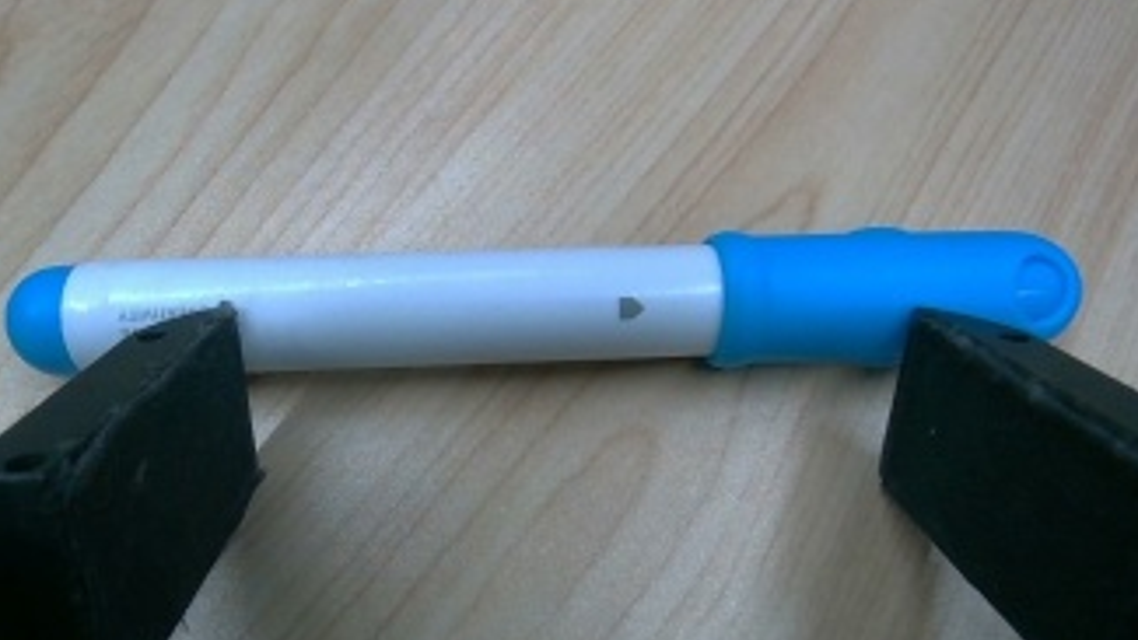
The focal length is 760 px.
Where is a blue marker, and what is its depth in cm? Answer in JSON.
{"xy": [747, 299], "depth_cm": 9.3}
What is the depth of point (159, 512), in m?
0.065
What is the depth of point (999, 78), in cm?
12.7
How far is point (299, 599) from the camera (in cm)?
9.2
